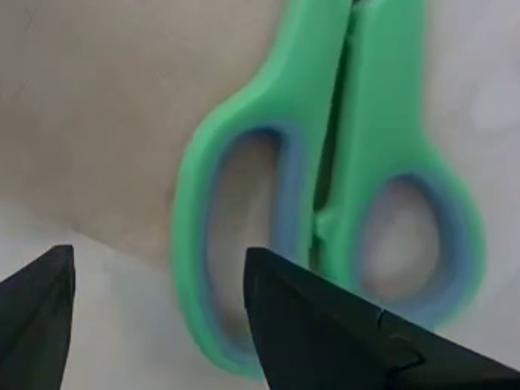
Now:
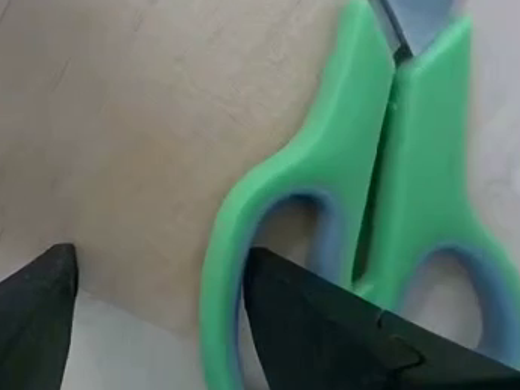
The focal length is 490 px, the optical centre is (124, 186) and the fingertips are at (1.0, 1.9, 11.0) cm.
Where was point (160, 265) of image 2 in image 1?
[132, 195]
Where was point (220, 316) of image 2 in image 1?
[190, 252]
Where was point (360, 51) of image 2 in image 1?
out of view
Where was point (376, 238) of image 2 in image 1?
[336, 166]
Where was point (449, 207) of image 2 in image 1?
[408, 137]
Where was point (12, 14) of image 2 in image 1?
out of view
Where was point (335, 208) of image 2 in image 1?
[296, 140]
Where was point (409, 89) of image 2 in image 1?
[366, 22]
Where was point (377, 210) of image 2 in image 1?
[338, 137]
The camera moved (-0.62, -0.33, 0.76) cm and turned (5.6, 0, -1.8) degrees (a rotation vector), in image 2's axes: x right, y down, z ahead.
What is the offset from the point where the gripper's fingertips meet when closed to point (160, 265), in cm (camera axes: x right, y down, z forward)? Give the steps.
In image 1: (132, 195)
Lens distortion: small
Corrected for the turn = (132, 195) rotated by (-5.6, 0, 1.8) degrees = (131, 243)
Disparity in x = 131 - 160 = -29 px
Pixels from centre = 131 - 124 = 7 px
Depth = (focal length × move right - pixels from centre × move ahead) / disparity = (490 × (-0.62) - 7 × 0.76) / (-29) = (-303.8 - 5.32) / (-29) = -309.12 / (-29) = 10.7 cm
Right of the camera = (x - centre x) × depth / focal length = (160 - 124) × 10.7 / 490 = 0.8 cm
Down from the camera = (y - centre y) × depth / focal length = (265 - 186) × 10.7 / 490 = 1.7 cm
Offset = (right, down, depth) - fingertips = (0.8, 1.7, 10.7) - (1.0, 1.9, 11.0) = (-0.2, -0.2, -0.3) cm
Would the fingertips close on that exact spot? yes
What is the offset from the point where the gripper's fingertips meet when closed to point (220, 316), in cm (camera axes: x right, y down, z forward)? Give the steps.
In image 1: (190, 252)
Lens distortion: small
Corrected for the turn = (190, 252) rotated by (-5.6, 0, 1.8) degrees = (188, 304)
Disparity in x = 188 - 220 = -32 px
Pixels from centre = 188 - 124 = 64 px
Depth = (focal length × move right - pixels from centre × move ahead) / disparity = (490 × (-0.62) - 64 × 0.76) / (-32) = (-303.8 - 48.64) / (-32) = -352.44 / (-32) = 11.0 cm
Right of the camera = (x - centre x) × depth / focal length = (220 - 124) × 11.0 / 490 = 2.2 cm
Down from the camera = (y - centre y) × depth / focal length = (316 - 186) × 11.0 / 490 = 2.9 cm
Offset = (right, down, depth) - fingertips = (2.2, 2.9, 11.0) - (1.0, 1.9, 11.0) = (1.2, 1.0, 0.0) cm
Would the fingertips close on that exact spot? yes
